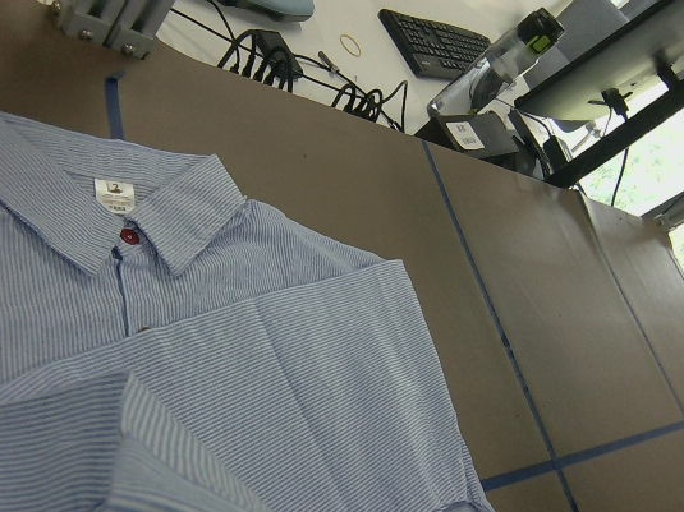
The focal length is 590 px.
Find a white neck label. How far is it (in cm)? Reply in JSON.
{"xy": [114, 192], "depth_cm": 39.0}
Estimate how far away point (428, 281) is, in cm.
58.6
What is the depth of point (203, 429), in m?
0.35
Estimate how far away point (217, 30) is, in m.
0.73
